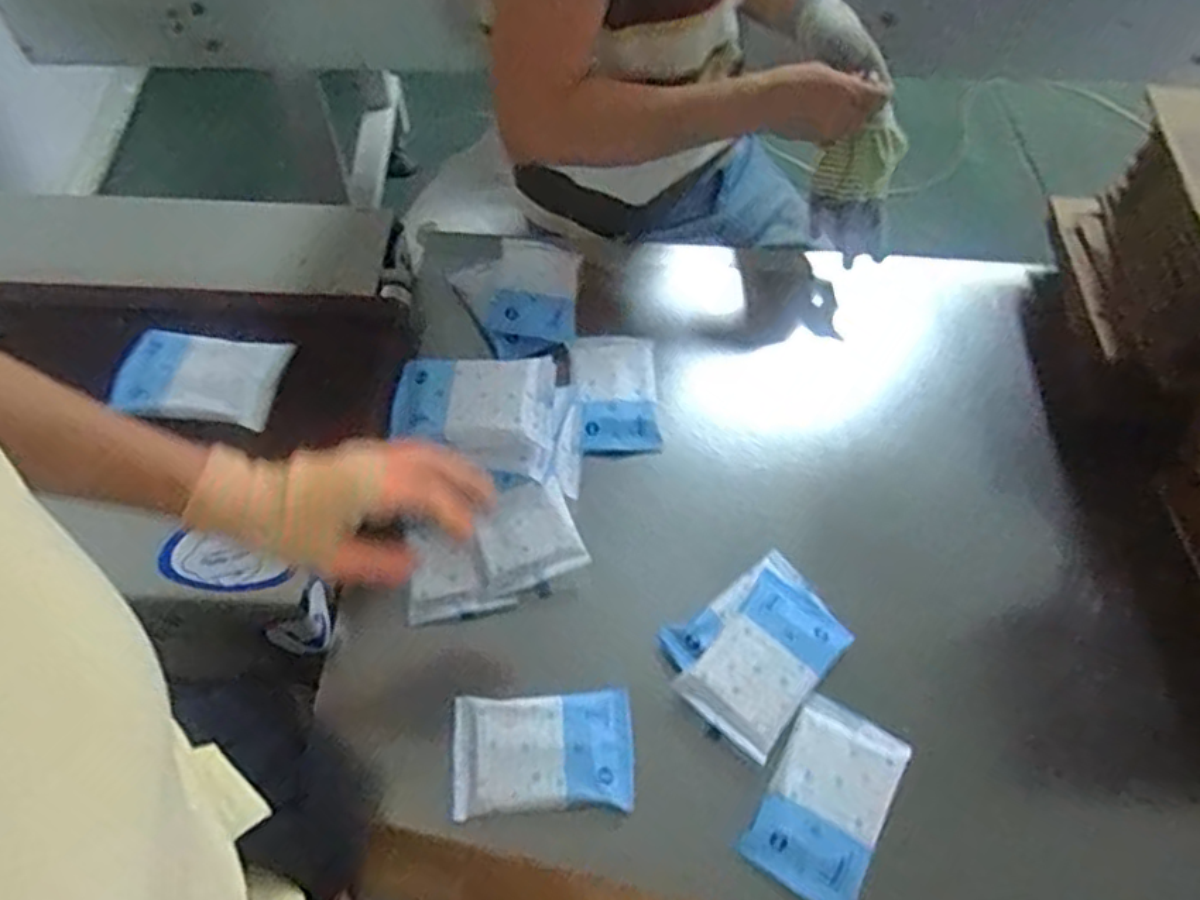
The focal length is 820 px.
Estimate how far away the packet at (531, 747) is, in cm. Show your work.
Opposite edges: (451, 755), (634, 755)
True size ≈ 13.7 cm
Size in pixels = 634 − 451 = 183 px
Depth = focal length × true size ÷ size in pixels = 820 × 13.7 ÷ 183 = 61.4 cm
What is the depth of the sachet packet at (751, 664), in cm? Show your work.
Opposite edges: (815, 596), (713, 727)
True size ≈ 13.2 cm
Size in pixels = √((815 − 713)² + (727 − 596)²) = 166 px
Depth = focal length × true size ÷ size in pixels = 820 × 13.2 ÷ 166 = 65.2 cm
